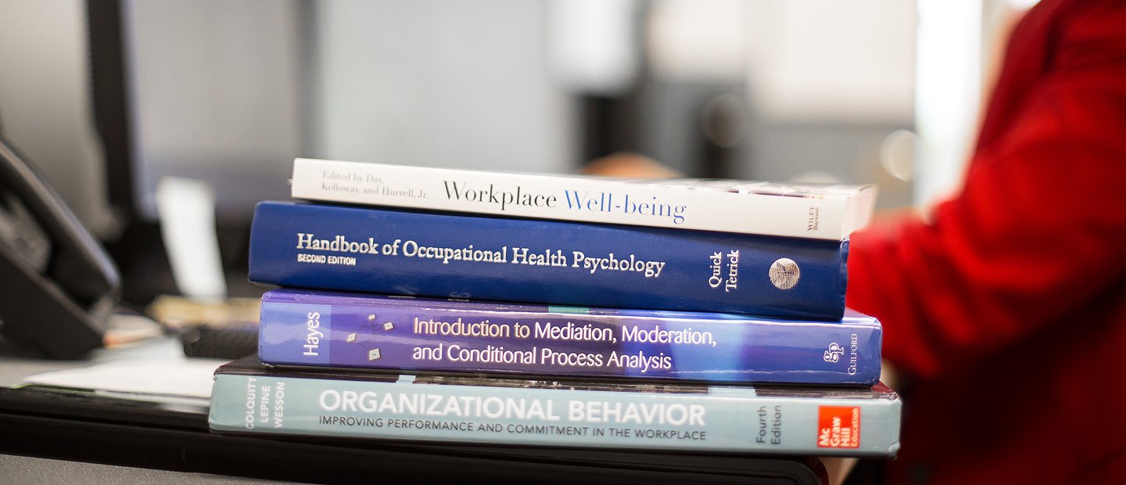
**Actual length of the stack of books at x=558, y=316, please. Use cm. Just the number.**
25.1

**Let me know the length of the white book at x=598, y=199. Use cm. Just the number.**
23.6

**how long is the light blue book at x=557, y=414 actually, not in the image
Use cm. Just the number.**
27.0

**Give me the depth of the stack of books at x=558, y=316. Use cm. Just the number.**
34.3

